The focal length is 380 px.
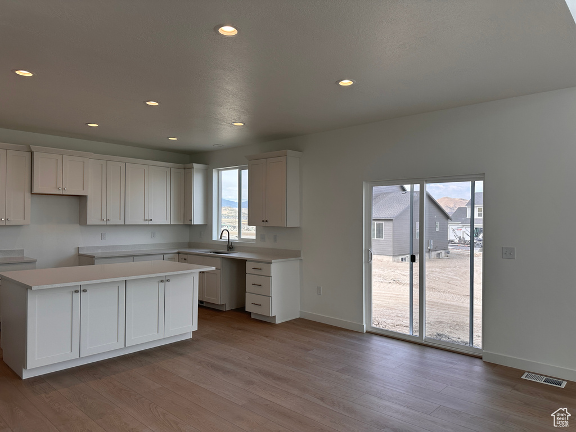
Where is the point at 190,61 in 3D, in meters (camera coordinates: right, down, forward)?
(-0.72, -1.14, 2.84)

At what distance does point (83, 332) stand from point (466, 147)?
407cm

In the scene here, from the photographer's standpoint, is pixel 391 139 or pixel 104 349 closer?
pixel 104 349

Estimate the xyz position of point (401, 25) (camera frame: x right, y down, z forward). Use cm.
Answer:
(68, -114, 230)

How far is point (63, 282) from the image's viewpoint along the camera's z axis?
124 inches

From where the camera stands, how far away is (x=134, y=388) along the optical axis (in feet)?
10.2

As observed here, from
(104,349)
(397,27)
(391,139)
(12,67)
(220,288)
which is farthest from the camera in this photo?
(220,288)

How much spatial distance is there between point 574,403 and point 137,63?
13.6 feet

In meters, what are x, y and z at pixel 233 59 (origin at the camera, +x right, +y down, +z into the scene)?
(-0.40, -1.14, 2.81)

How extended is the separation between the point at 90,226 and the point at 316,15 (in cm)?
513

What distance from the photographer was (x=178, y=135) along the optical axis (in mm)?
5531

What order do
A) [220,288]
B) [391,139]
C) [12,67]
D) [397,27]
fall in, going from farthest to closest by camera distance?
[220,288] > [391,139] > [12,67] > [397,27]

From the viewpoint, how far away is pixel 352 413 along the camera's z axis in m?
2.72

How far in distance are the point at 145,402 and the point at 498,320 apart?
3.22 m

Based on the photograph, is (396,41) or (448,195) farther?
(448,195)

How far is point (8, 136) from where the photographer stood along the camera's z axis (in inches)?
204

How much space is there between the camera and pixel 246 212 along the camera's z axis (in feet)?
20.9

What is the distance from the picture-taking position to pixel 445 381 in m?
3.27

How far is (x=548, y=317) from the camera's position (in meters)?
3.42

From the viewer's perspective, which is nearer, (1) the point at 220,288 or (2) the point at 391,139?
(2) the point at 391,139

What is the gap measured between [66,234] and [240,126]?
3.13m

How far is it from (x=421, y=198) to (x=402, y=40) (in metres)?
2.18

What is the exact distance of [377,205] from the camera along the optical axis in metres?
4.69
